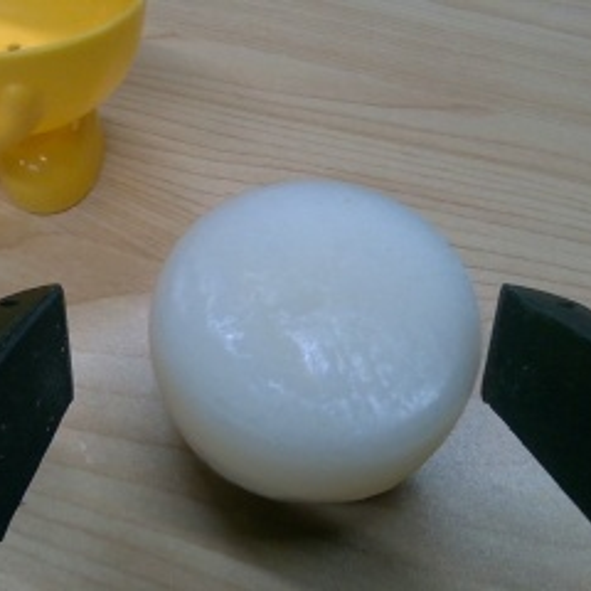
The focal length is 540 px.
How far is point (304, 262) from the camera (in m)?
0.10
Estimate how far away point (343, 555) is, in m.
0.11
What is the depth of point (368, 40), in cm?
19.9
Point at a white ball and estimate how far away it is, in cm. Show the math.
Pixel: (316, 323)
Edges: (151, 341), (478, 341)
Span in pixels = 478 − 151 = 327 px
Physical span ≈ 6.0 cm
Distance from the camera = focal length × physical span ÷ span in pixels = 540 × 6.0 ÷ 327 = 9.9 cm
